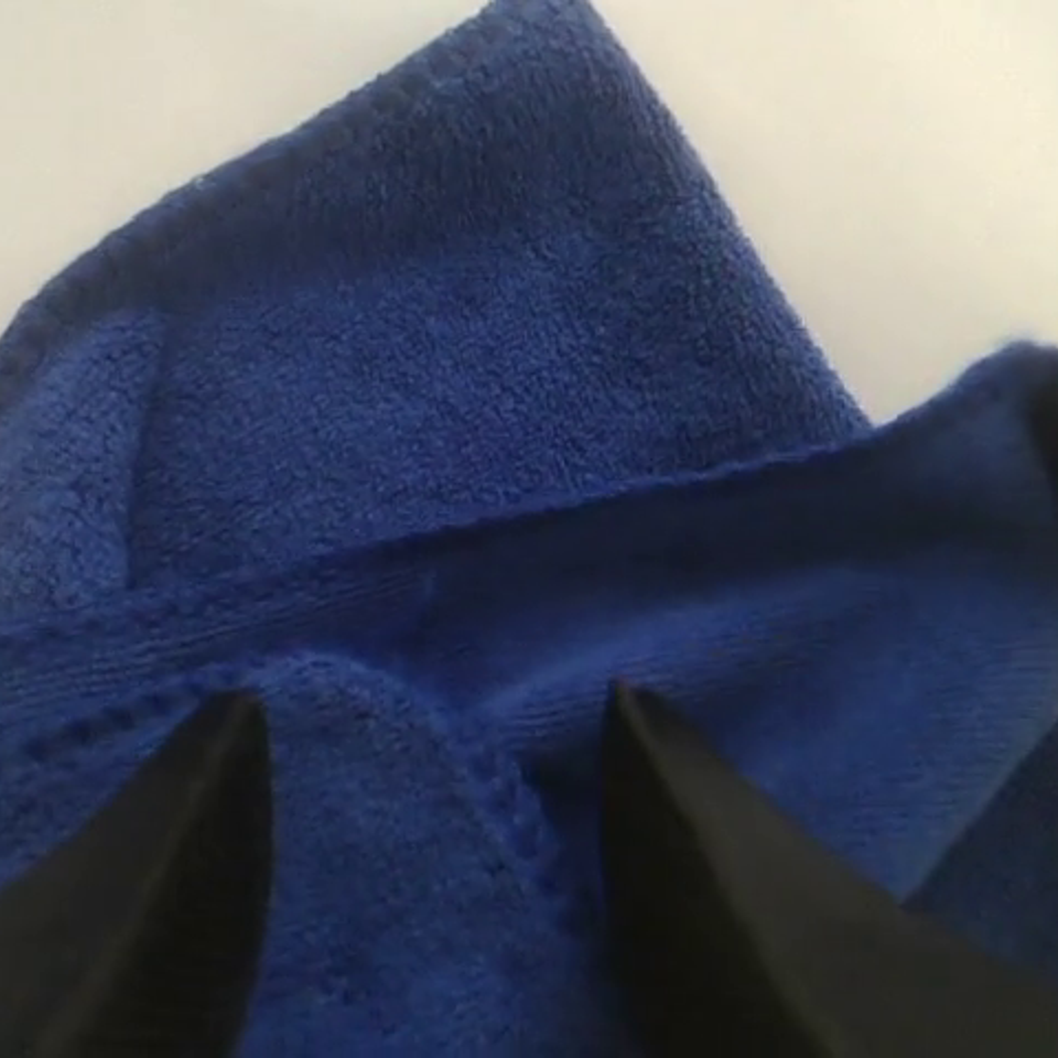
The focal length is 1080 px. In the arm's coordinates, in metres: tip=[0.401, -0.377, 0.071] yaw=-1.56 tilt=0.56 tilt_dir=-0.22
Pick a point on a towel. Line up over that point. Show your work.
Towel: pixel (444, 397)
Where the gripper would land: (383, 746)
Offset right in the picture ≈ 0.008 m
Offset up in the picture ≈ 0.052 m
Picture right, in the arm's axes = (cos(yaw), sin(yaw)) = (cos(-1.56), sin(-1.56)) = (0.011, -1.000)
Picture up, in the arm's axes = (-sin(yaw), cos(yaw)) = (1.000, 0.011)
Move = offset right × picture right + offset up × picture up = 0.008 × (0.011, -1.000) + 0.052 × (1.000, 0.011) = (0.052, -0.007) m
New position = tip + move = (0.401, -0.377) + (0.052, -0.007) = (0.453, -0.384) m
Distance to move = √(0.052² + (-0.007)²) = 0.052 m
Lined up before moving (within 0.02 m)? 0.052 ≥ 0.02, so no
